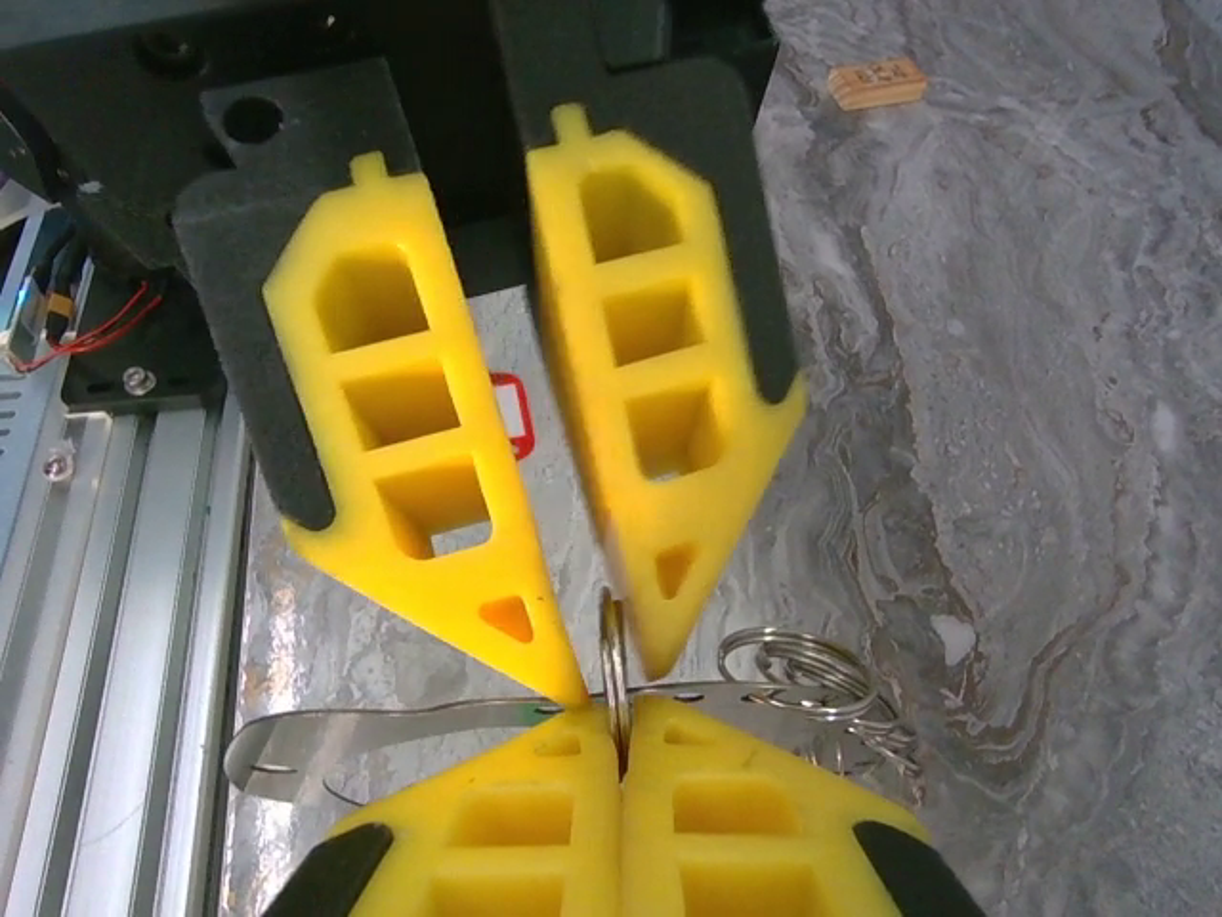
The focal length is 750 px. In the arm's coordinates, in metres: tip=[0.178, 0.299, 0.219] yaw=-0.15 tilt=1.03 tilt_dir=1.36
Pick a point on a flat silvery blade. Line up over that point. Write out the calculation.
Flat silvery blade: at (363, 742)
Where the gripper would land: (569, 875)
Error right in the image ≈ -0.077 m
Error up in the image ≈ 0.044 m
Image right, in the arm's axes = (cos(yaw), sin(yaw)) = (cos(-0.15), sin(-0.15)) = (0.989, -0.149)
Image up, in the arm's axes = (-sin(yaw), cos(yaw)) = (0.149, 0.989)
Move = error right · image right + error up · image up = -0.077 · (0.989, -0.149) + 0.044 · (0.149, 0.989) = (-0.070, 0.055) m
Target = tip + move = (0.178, 0.299) + (-0.070, 0.055) = (0.108, 0.354) m
Distance to move = √((-0.070)² + 0.055²) = 0.089 m
Lined up already (within 0.02 m)? 0.089 ≥ 0.02, so no
